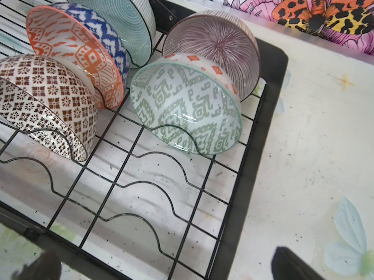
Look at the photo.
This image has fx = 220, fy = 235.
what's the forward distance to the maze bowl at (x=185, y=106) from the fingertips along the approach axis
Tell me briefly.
About 19.2 cm.

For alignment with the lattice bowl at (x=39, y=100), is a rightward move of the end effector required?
No

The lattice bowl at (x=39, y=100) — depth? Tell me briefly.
Estimated at 15.8 cm.

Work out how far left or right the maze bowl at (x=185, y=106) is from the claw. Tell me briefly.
Roughly 2.6 cm right.

